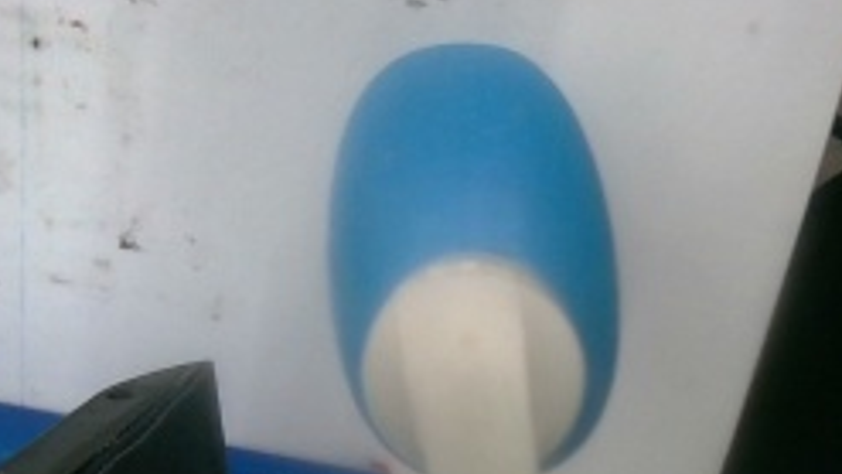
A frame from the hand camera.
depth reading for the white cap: 102 mm
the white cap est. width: 33 mm
